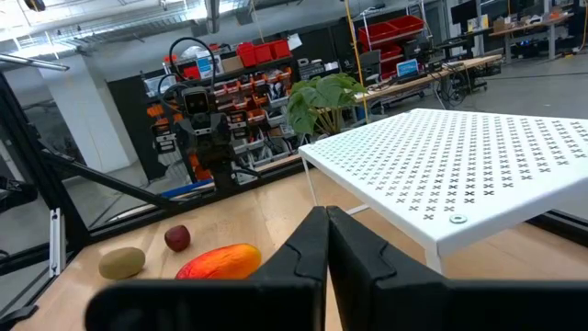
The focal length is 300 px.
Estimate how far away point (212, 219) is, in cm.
65.2
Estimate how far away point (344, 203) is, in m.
0.550
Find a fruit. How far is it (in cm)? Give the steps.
Position in the image: (230, 262)
Edge pixels: (189, 261), (260, 261)
Size in pixels = 260 - 189 = 71 px
Real size ≈ 9.4 cm
Distance from the camera = focal length × real size / size in pixels = 300 × 9.4 / 71 = 39.7 cm
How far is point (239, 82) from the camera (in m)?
2.338
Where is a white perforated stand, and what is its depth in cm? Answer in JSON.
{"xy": [457, 173], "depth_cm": 23.7}
